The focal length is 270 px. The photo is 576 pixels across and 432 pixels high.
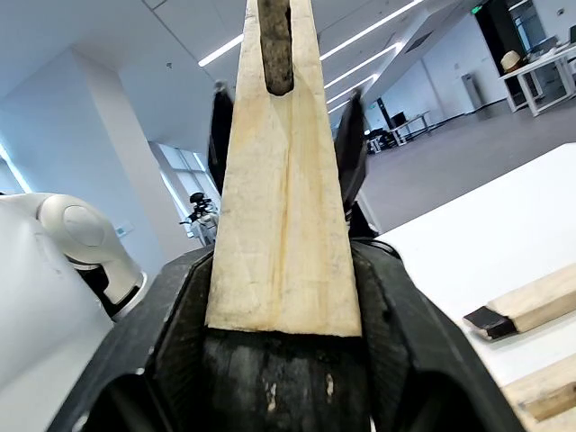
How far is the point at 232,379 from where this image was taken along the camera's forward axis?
0.063 m

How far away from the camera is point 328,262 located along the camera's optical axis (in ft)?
0.237

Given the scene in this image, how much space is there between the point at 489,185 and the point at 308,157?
69.3 cm

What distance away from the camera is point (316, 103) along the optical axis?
10.0cm

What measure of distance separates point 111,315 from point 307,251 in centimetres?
30.2

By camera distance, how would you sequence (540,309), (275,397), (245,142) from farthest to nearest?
(540,309) → (245,142) → (275,397)

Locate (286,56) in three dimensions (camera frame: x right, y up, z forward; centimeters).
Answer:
(0.1, 6.2, 9.6)

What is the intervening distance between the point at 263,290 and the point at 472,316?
294 mm

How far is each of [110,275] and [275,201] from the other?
0.288m

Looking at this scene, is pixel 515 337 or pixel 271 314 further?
pixel 515 337

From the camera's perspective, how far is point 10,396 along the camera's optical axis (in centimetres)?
18.9

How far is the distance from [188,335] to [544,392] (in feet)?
0.772

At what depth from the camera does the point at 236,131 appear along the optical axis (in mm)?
99

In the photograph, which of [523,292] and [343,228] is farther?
[523,292]

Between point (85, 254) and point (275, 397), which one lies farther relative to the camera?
point (85, 254)

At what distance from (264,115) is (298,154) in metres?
0.022

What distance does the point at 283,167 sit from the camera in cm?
8.9

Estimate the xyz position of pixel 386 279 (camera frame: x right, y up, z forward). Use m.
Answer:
(0.023, -0.010, 0.062)

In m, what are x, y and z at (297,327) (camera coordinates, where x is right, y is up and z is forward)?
(0.003, -0.022, 0.066)

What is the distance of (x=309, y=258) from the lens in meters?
0.073

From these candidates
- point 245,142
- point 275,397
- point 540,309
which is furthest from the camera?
point 540,309

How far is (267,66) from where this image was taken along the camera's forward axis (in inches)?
3.86

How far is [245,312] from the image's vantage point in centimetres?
6.8
